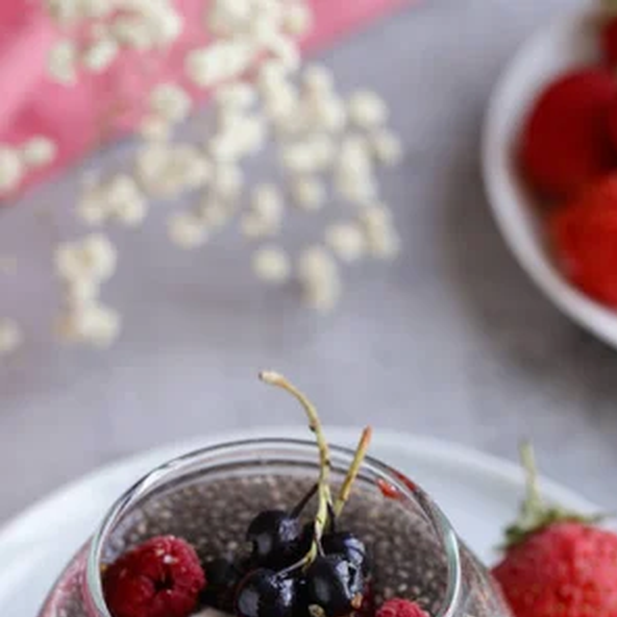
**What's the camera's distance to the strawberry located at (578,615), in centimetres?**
about 51.0 centimetres

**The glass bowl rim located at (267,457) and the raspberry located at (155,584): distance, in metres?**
about 0.041 metres

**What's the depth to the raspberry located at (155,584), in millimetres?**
about 460 millimetres

